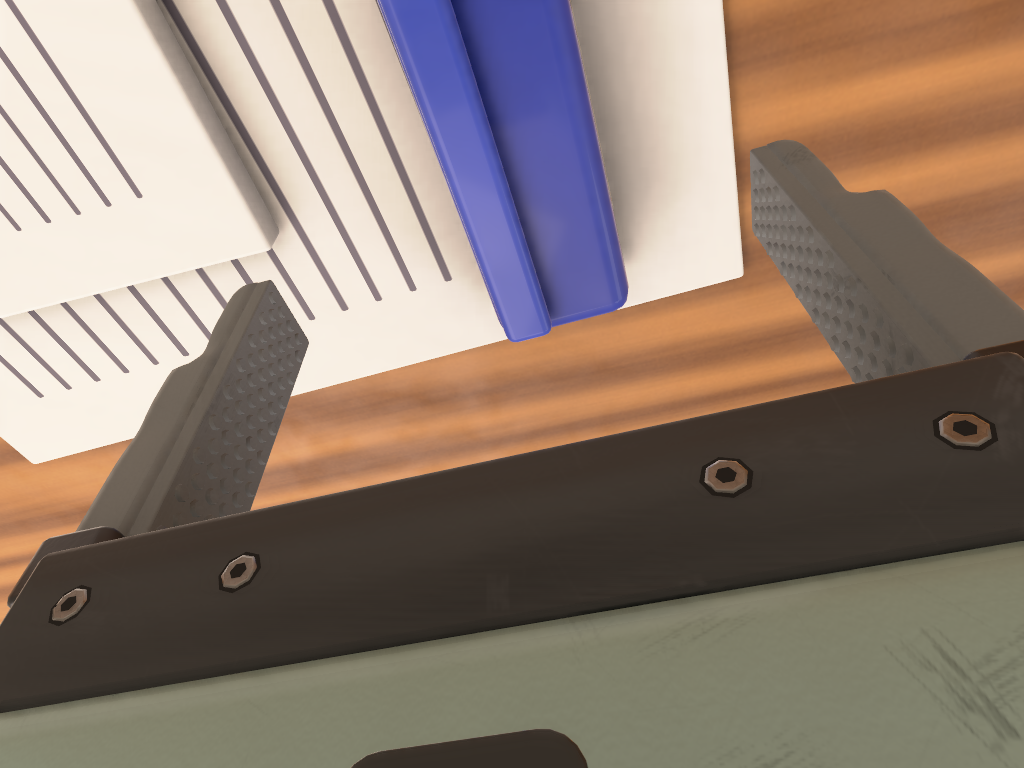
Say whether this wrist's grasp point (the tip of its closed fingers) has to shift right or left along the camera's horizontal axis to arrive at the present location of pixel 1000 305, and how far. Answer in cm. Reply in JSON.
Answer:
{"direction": "right", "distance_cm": 6.4}

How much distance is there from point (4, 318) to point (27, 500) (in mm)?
141

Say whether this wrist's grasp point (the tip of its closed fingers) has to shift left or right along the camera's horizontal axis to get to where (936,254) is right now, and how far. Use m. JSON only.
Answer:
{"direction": "right", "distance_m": 0.063}

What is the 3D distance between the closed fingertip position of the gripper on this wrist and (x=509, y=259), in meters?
0.067

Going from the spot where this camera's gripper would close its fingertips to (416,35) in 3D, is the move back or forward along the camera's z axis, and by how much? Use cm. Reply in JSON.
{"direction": "forward", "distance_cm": 2.1}

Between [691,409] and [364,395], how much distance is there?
0.171m

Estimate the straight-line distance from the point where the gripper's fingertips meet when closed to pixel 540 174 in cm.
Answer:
6.8

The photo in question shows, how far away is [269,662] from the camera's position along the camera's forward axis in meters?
0.058

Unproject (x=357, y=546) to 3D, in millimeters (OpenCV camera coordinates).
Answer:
(-16, 17, 65)

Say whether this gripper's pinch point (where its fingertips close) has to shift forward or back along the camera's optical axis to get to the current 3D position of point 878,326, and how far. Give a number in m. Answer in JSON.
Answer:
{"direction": "back", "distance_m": 0.059}

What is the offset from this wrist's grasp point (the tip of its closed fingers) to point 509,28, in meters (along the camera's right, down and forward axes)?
(0.000, -0.069, 0.028)

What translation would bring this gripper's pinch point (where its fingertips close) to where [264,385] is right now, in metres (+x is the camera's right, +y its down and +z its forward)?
(-0.053, 0.031, -0.012)

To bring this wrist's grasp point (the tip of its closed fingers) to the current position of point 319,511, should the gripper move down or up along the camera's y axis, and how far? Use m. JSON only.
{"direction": "down", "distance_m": 0.044}

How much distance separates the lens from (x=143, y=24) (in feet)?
0.649

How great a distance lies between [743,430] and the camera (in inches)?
2.48

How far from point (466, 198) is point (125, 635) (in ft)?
0.533

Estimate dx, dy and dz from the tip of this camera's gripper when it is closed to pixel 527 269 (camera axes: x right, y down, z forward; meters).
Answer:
(0.006, -0.009, 0.070)

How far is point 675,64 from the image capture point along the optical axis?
22.4 centimetres

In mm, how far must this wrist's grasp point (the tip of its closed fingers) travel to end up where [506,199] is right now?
60

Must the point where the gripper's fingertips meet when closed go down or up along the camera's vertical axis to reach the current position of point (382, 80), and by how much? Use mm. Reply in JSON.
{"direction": "up", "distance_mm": 77}
